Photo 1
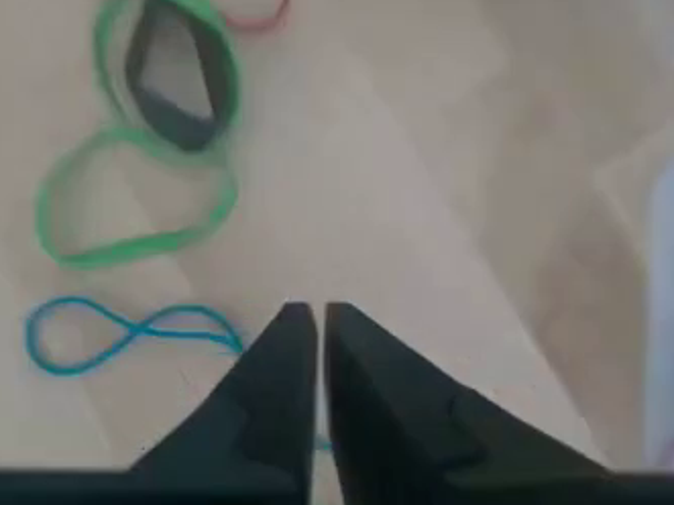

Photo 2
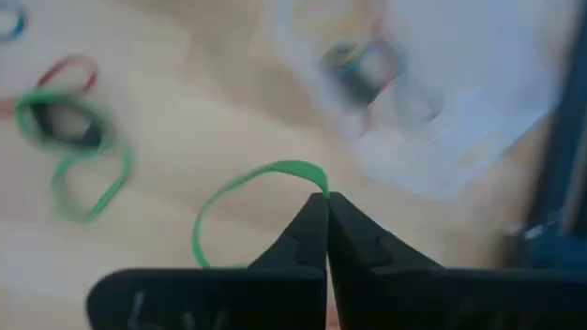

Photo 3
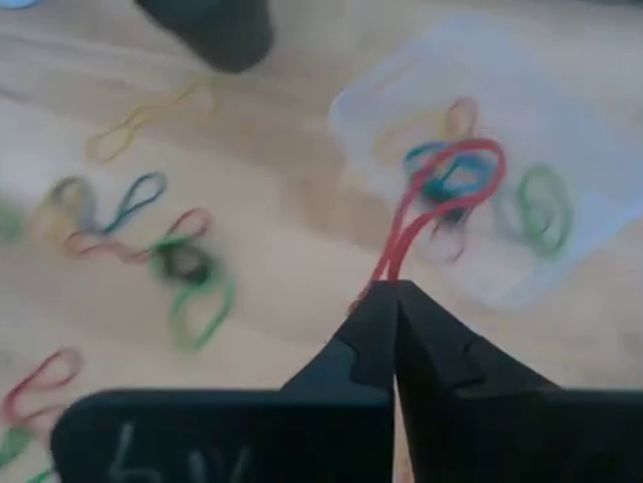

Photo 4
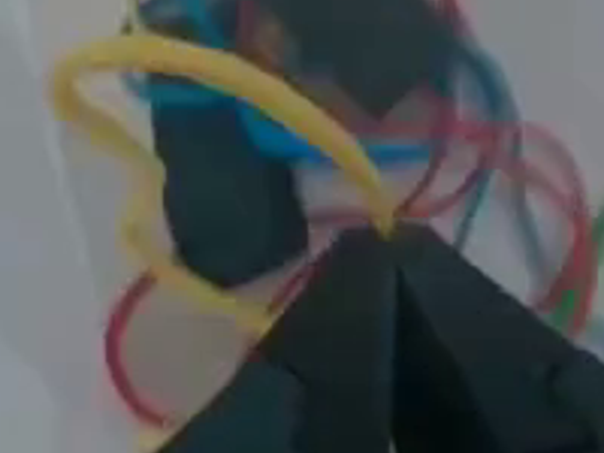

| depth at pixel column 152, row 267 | 0.19m |
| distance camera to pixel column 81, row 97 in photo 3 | 0.48m |
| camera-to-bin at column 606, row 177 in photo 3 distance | 0.34m |
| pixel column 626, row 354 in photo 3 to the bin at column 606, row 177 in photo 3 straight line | 0.14m |
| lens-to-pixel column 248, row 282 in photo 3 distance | 0.39m |
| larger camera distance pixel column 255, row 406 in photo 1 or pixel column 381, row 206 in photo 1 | Pixel column 381, row 206 in photo 1 |
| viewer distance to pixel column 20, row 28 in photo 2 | 0.23m |
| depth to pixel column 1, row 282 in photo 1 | 0.21m |
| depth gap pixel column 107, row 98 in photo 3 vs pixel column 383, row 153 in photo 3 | 0.08m |
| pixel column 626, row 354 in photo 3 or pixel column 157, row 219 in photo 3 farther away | Pixel column 157, row 219 in photo 3 |
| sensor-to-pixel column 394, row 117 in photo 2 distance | 0.28m |
